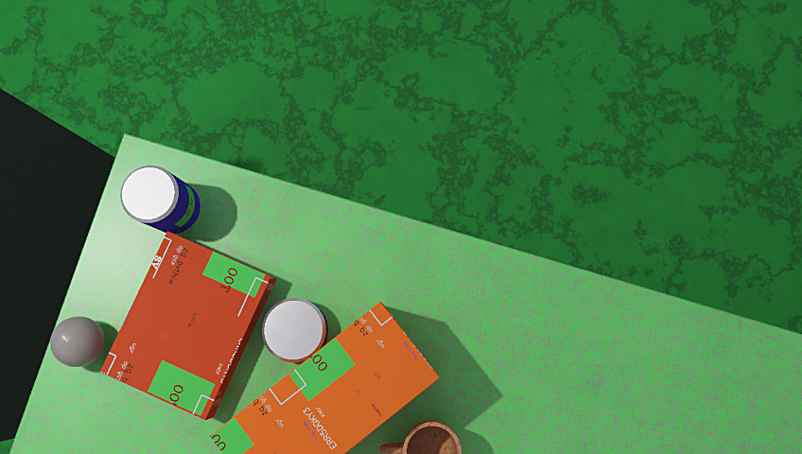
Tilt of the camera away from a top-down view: 8 deg
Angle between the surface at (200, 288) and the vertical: 90 deg
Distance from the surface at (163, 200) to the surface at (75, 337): 21.4 cm
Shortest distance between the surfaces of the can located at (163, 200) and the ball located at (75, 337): 14.5 cm
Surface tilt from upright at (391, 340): 90 deg
